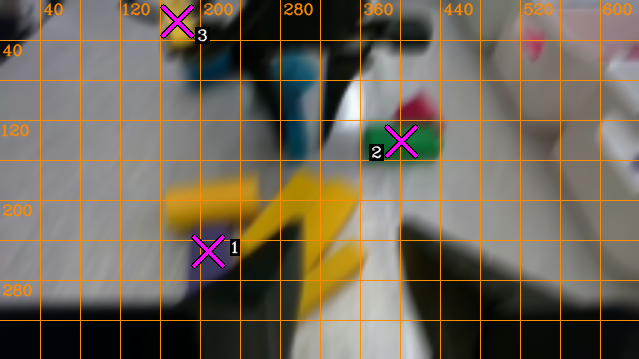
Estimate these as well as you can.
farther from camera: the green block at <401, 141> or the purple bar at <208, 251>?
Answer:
The green block
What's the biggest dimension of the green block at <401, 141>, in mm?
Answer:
64 mm
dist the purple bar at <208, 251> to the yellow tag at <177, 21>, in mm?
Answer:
136 mm
